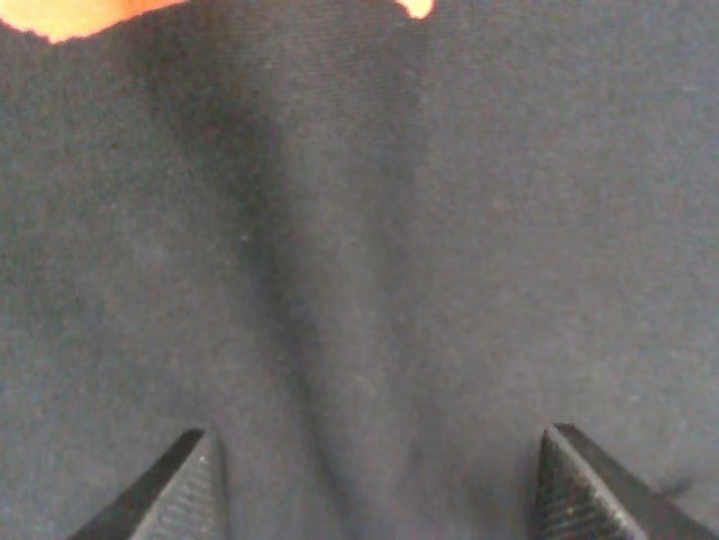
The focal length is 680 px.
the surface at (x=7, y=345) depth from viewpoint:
12.6 cm.
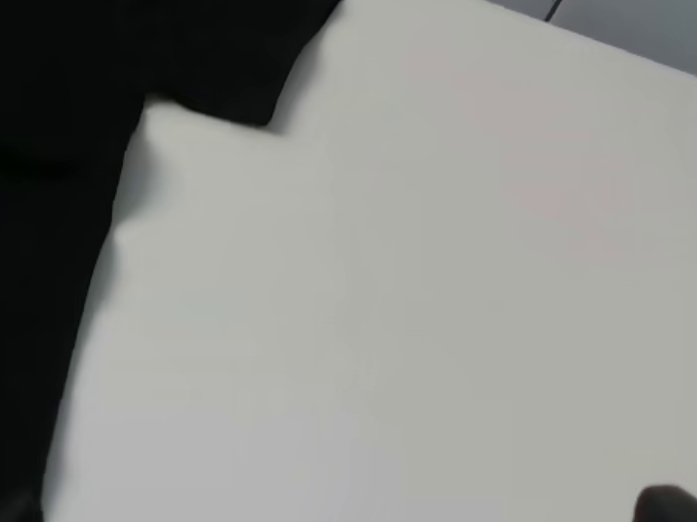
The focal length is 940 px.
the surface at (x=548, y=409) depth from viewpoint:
49.6 cm.
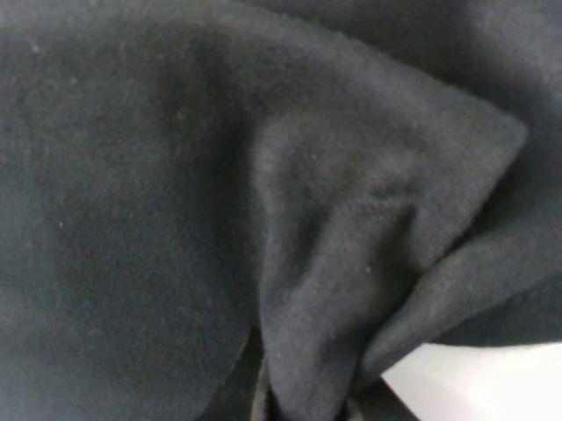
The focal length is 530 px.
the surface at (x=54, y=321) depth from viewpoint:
14.3 cm.
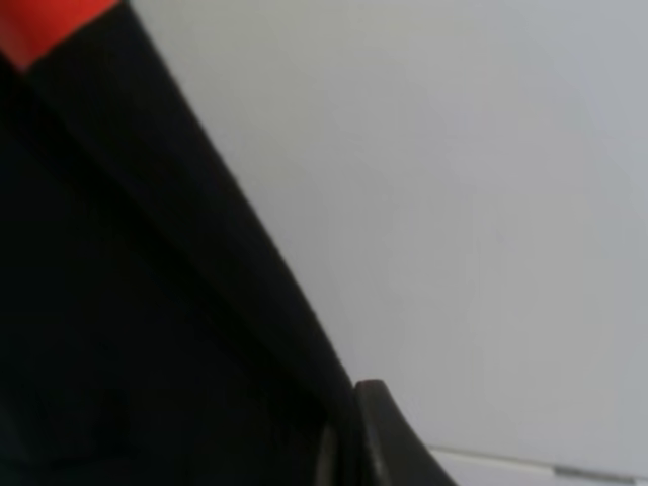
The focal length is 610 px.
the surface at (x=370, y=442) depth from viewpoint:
9.2 cm.
